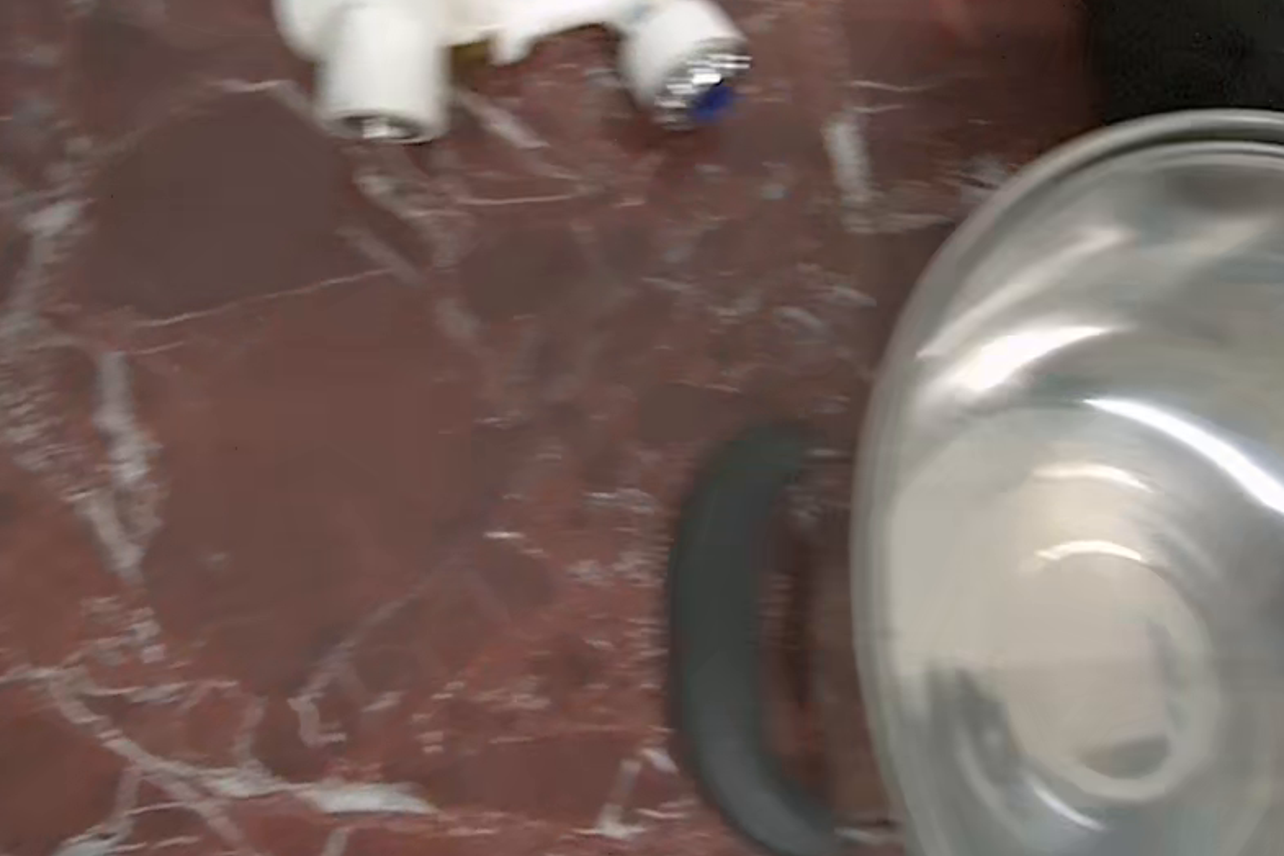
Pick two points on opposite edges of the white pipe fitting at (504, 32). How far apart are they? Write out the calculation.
True span ~ 13.8 cm
Edge pixels: (303, 59), (716, 5)
Span in the image = sqrt((716 - 303)**2 + (59 - 5)**2) = 417 px
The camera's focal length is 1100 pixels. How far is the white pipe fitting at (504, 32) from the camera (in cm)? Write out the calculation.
Distance from the camera = focal length * true span / span in the image = 1100 * 13.8 / 417 = 36.4 cm
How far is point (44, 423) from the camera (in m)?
0.326
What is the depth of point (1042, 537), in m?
0.373
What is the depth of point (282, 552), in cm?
32.7
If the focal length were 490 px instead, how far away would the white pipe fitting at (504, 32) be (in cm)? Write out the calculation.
Distance from the camera = focal length * true span / span in the image = 490 * 13.8 / 417 = 16.2 cm
